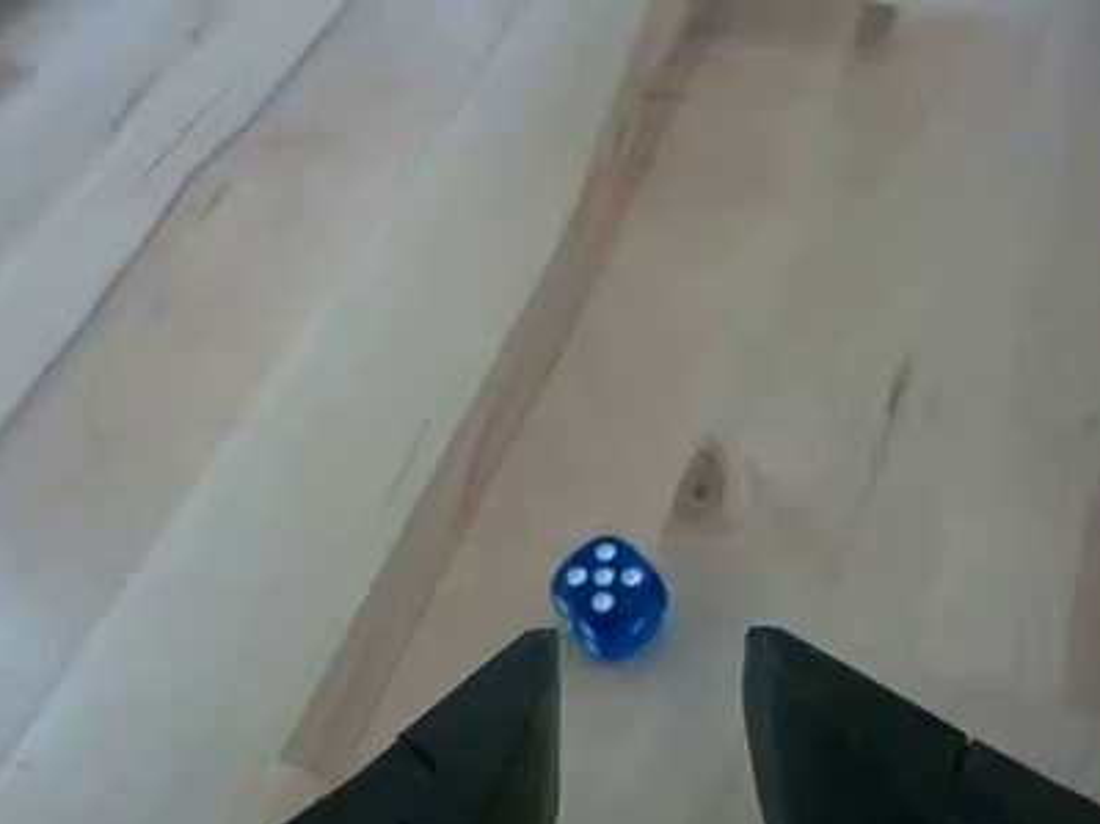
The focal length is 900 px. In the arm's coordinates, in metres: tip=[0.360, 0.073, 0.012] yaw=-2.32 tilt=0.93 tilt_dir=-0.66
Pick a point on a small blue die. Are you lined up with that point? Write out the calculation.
Small blue die: at (610, 599)
Going straight down, the gripper lands at: (666, 739)
Offset right in the image ≈ -0.006 m
Offset up in the image ≈ 0.017 m
Image right, in the arm's axes = (cos(yaw), sin(yaw)) = (cos(-2.32), sin(-2.32)) = (-0.681, -0.732)
Image up, in the arm's axes = (-sin(yaw), cos(yaw)) = (0.732, -0.681)
Move = offset right × image right + offset up × image up = -0.006 × (-0.681, -0.732) + 0.017 × (0.732, -0.681) = (0.017, -0.007) m
Goal = tip + move = (0.360, 0.073) + (0.017, -0.007) = (0.377, 0.066) m
Length of the move = √(0.017² + (-0.007)²) = 0.018 m
Lined up (within 0.02 m)? 0.018 < 0.02, so yes
